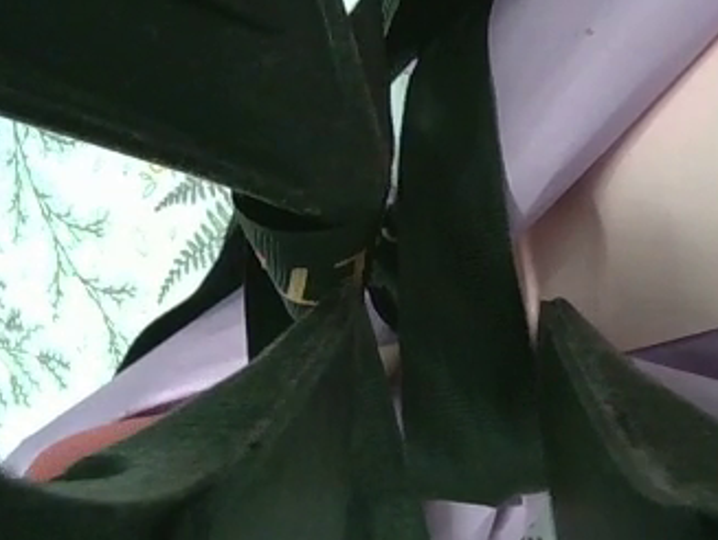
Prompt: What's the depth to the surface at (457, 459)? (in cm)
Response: Estimated at 15.0 cm.

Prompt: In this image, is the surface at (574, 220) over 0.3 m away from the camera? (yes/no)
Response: No.

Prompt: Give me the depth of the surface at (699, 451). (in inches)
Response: Around 3.1 in.

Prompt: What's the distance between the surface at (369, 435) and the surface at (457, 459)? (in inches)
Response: 0.6 in or so.

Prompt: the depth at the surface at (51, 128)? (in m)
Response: Approximately 0.107 m.

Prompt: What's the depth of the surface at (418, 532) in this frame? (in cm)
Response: Depth: 15.7 cm.

